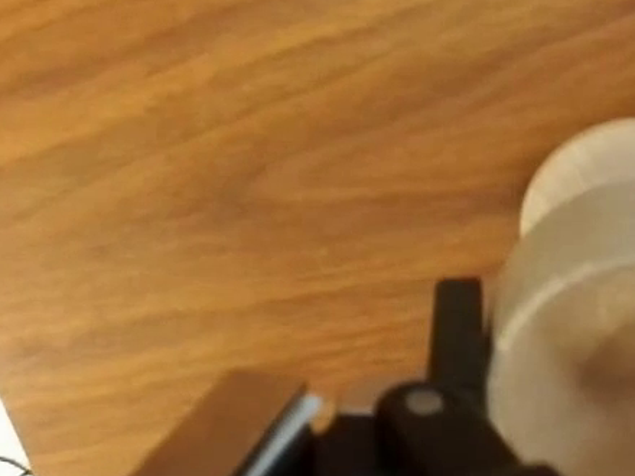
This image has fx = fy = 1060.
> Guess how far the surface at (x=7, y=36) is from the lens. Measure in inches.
8.6 inches
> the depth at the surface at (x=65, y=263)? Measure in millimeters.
232 millimeters
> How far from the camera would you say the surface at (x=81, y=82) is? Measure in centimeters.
21.7 centimeters
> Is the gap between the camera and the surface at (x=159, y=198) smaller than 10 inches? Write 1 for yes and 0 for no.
1
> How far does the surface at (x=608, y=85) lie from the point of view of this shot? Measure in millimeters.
184 millimeters
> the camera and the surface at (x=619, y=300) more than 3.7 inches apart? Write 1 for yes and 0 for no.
1
